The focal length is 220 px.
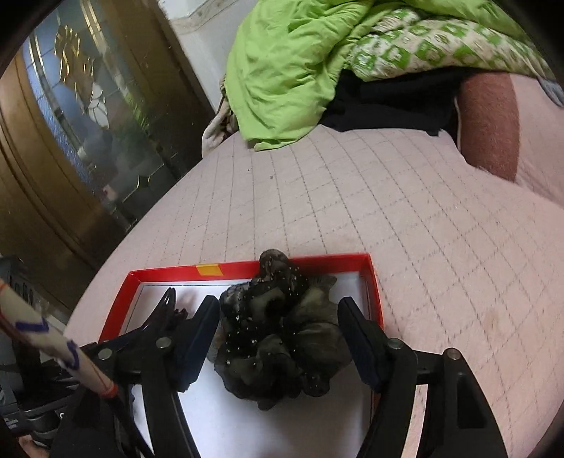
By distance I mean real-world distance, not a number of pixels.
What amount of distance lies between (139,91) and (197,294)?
780 millimetres

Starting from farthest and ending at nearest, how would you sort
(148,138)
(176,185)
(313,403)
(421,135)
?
(148,138), (176,185), (421,135), (313,403)

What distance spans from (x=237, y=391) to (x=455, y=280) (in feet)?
0.572

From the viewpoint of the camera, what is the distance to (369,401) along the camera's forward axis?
0.097m

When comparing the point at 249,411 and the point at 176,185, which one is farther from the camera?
the point at 176,185

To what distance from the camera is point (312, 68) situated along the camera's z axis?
0.873 feet

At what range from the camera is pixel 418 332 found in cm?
11.6

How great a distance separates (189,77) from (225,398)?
94.9 centimetres

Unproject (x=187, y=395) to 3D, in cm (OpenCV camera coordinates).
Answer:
(-6.9, 11.7, 12.4)

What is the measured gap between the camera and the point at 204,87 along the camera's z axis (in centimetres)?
66.4

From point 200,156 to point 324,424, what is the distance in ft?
2.964

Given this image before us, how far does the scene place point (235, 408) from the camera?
11.3 cm

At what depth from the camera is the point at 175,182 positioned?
2.445ft

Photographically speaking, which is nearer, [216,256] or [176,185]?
[216,256]

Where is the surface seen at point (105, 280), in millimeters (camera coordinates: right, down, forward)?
(-300, 65, 284)

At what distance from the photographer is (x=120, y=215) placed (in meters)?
0.604

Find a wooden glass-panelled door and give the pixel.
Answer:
[71, 123]

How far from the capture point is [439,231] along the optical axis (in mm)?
159
